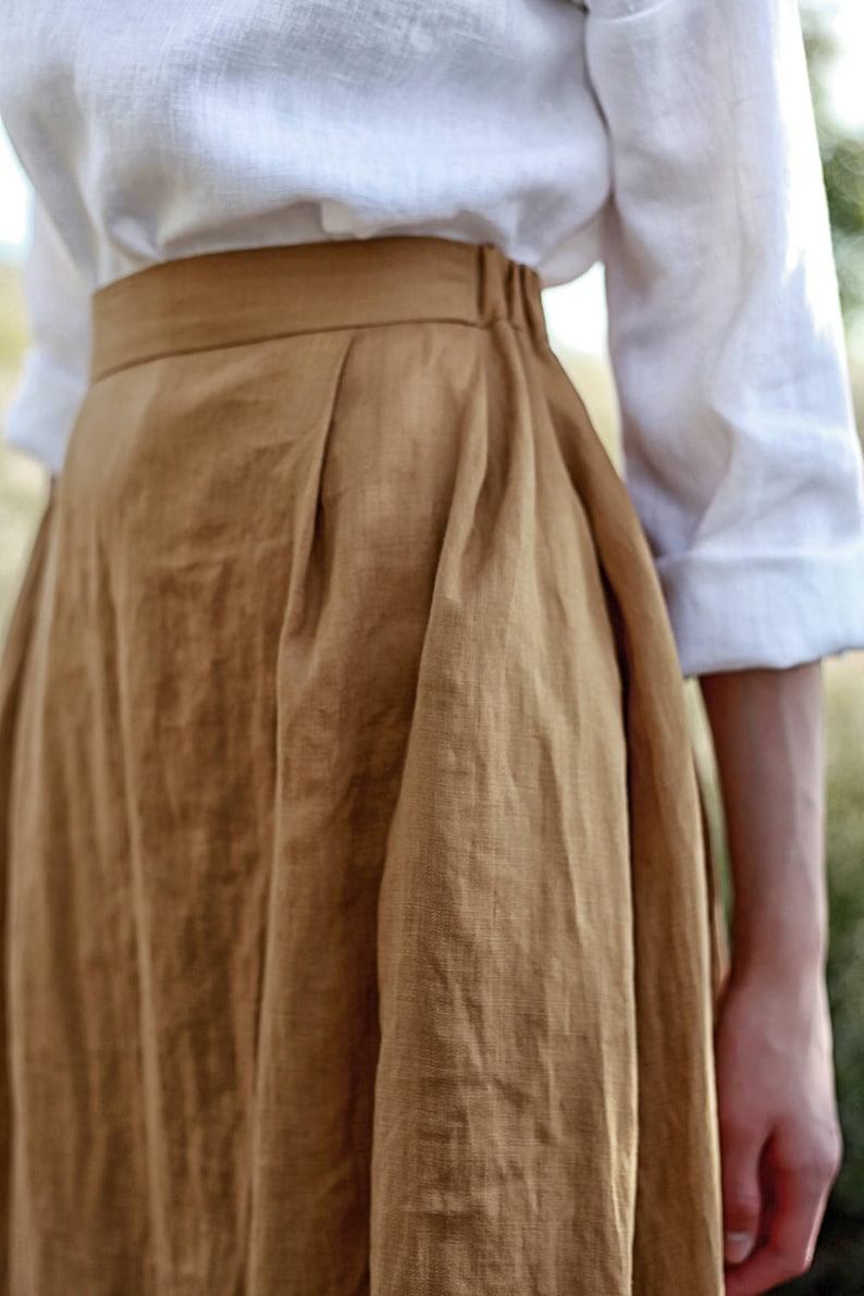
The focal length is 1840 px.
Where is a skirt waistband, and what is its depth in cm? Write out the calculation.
Position in the image: (308, 294)
Edges: (95, 313), (538, 275)
Size in the image = √((538 - 95)² + (313 - 275)²) = 445 px
Physical size ≈ 25.0 cm
Distance = focal length × physical size / size in the image = 1840 × 25.0 / 445 = 103.4 cm
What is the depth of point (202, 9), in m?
0.984
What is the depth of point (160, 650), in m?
1.030
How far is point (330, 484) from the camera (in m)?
0.991
